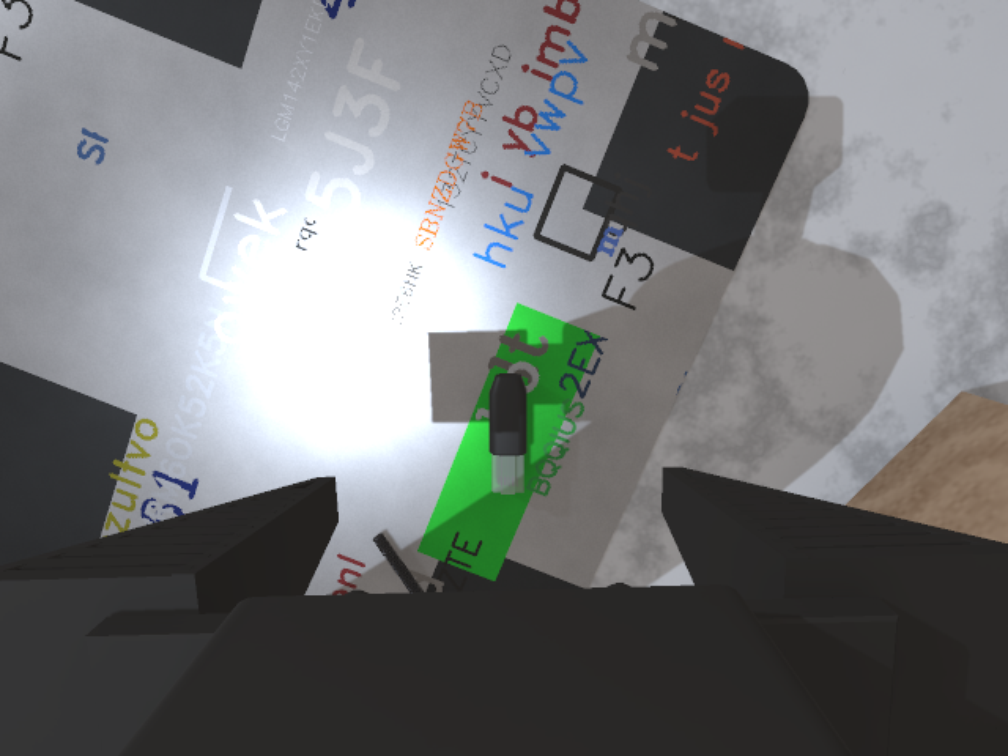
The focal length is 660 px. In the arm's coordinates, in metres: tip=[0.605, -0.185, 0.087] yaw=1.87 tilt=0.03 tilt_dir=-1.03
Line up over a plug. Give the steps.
Plug: at (507, 432)
Spot straight below the gripper: (507, 421)
Gap right in the picture ~ 0.000 m
Gap up in the picture ~ -0.004 m
Picture right, in the arm's axes = (cos(yaw), sin(yaw)) = (cos(1.87), sin(1.87)) = (-0.295, 0.956)
Picture up, in the arm's axes = (-sin(yaw), cos(yaw)) = (-0.956, -0.295)
Move = gap right * picture right + gap up * picture up = 0.000 * (-0.295, 0.956) + (-0.004) * (-0.956, -0.295) = (0.004, 0.001) m
Target = tip + move = (0.605, -0.185) + (0.004, 0.001) = (0.609, -0.184) m
Distance to move = sqrt(0.004**2 + 0.001**2) = 0.004 m
Lined up before the move (within 0.02 m)? 0.004 < 0.02, so yes
